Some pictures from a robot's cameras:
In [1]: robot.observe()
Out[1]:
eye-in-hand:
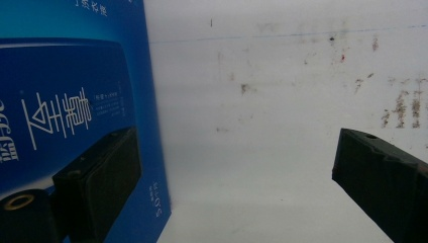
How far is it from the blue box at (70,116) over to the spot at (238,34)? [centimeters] 13.3
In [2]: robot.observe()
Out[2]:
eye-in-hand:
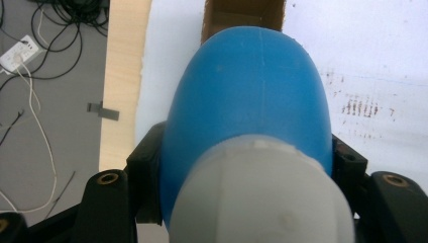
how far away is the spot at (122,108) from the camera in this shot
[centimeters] 47.8
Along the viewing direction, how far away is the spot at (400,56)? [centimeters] 43.0
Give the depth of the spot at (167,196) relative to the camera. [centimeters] 8.7
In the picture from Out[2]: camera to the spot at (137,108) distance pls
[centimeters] 46.6
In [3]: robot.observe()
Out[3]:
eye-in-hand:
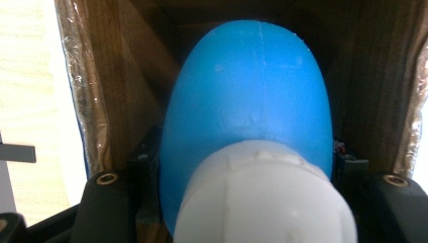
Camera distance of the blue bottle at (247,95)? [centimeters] 7.2
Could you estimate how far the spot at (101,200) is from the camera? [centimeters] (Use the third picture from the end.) 6.6
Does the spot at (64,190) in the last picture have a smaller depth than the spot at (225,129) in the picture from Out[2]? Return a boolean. False
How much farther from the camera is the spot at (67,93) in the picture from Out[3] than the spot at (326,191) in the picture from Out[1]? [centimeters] 3.6
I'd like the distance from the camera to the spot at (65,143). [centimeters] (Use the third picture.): 24.9
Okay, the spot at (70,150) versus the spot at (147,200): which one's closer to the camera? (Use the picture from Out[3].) spot at (147,200)
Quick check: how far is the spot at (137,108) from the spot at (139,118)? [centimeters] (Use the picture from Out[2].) 2.4
